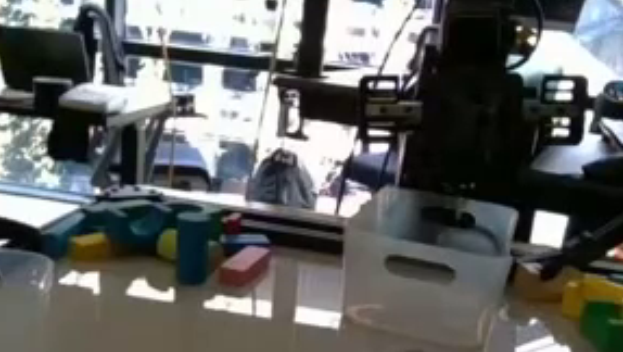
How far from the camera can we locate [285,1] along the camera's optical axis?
3.366m

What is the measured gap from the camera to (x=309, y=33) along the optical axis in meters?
1.225

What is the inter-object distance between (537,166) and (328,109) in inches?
13.42

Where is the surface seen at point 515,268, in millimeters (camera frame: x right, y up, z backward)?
(212, -97, -728)

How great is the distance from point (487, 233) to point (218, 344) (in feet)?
1.008

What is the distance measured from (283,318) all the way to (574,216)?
0.600m

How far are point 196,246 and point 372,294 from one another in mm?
168

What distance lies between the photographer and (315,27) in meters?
1.219

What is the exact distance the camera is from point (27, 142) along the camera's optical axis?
3414 millimetres

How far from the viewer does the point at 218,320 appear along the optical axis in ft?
1.838

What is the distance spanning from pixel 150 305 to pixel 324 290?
0.165 metres

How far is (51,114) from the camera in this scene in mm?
2086

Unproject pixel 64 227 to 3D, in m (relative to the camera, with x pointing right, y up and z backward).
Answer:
(-0.245, -0.051, -0.691)

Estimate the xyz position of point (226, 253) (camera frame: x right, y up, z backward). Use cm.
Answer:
(-8.6, -7.9, -71.1)

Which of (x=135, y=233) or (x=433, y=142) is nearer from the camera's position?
(x=433, y=142)

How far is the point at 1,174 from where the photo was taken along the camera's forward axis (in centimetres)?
345.0

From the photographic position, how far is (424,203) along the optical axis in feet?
2.328

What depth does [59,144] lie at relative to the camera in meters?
2.167

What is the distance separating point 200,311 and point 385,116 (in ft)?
0.729
